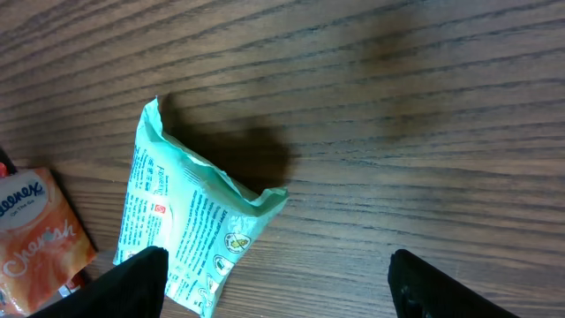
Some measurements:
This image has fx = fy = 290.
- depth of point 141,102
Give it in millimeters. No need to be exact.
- approximately 146 millimeters
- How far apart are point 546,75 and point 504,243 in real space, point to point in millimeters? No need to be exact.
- approximately 73 millimeters
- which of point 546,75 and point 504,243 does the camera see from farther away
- point 504,243
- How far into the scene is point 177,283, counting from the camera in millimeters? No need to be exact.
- approximately 170 millimeters
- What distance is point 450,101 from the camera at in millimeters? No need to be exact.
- approximately 109 millimeters
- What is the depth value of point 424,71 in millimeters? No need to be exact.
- approximately 108 millimeters
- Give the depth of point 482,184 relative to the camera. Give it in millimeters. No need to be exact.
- approximately 119 millimeters
